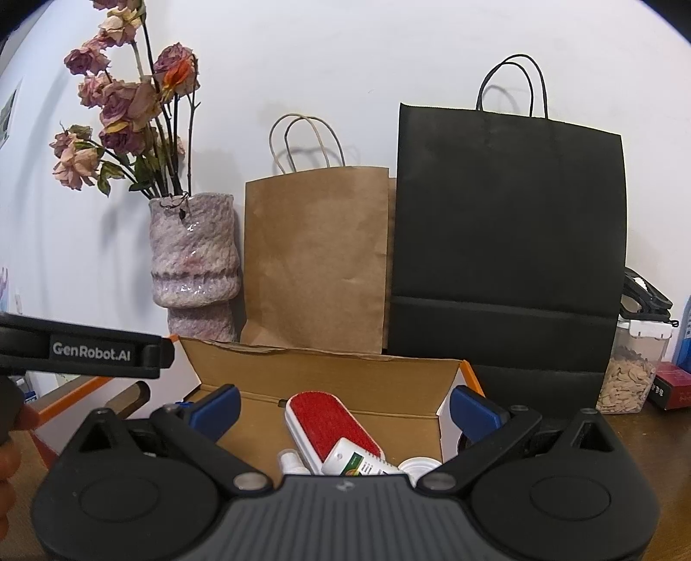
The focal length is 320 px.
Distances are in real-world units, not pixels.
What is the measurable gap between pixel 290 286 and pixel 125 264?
444mm

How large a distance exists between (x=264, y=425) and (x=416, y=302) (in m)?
0.20

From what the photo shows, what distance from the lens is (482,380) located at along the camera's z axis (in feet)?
1.00

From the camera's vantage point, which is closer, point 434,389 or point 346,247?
point 434,389

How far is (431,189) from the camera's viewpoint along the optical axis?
283 millimetres

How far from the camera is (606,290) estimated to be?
24.5cm

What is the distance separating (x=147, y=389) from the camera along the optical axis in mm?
278

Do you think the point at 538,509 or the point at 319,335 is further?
the point at 319,335

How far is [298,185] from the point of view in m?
0.37

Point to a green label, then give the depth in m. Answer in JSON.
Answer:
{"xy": [359, 462], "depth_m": 0.186}

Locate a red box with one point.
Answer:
(674, 384)

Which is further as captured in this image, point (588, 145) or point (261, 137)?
point (261, 137)

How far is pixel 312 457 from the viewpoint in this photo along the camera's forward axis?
225 mm

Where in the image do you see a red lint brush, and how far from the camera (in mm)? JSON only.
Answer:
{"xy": [331, 421], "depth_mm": 265}

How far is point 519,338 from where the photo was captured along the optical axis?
0.29 m

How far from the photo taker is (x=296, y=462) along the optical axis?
22.2 cm

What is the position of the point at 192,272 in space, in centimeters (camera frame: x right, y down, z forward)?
(-19.4, -4.9, 36.8)

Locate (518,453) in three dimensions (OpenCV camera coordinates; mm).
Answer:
(46, 38, 71)

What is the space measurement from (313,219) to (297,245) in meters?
0.04

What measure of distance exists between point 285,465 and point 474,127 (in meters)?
0.34
